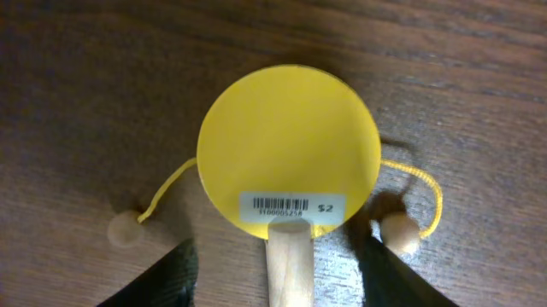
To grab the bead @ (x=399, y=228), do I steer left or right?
Right.
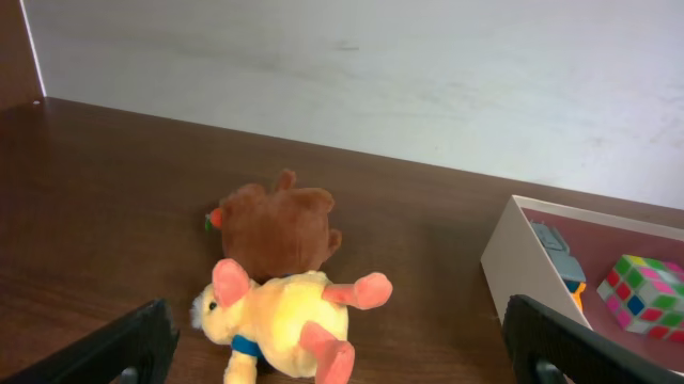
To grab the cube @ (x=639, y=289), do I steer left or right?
Right.
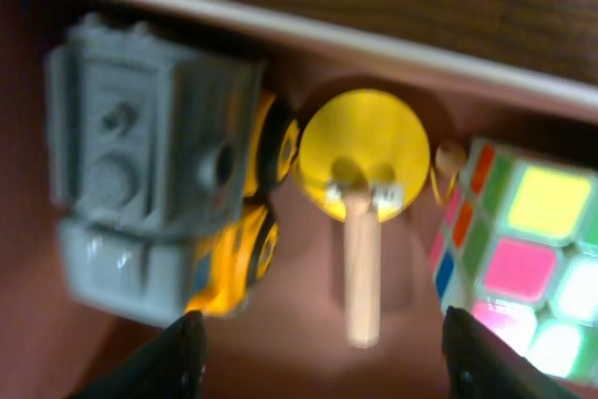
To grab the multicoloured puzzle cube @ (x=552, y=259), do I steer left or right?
Right.
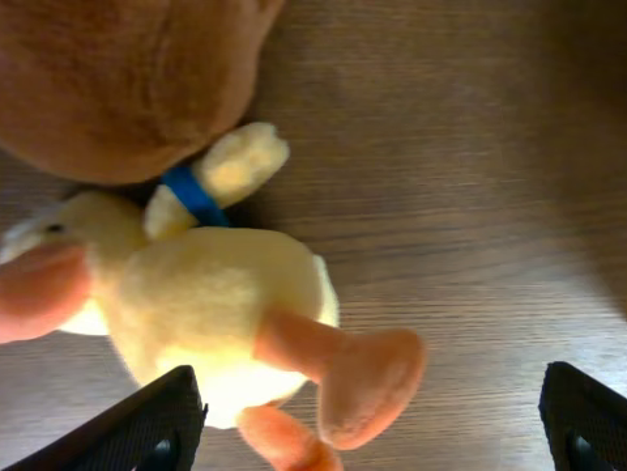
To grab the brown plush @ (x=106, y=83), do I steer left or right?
Left.
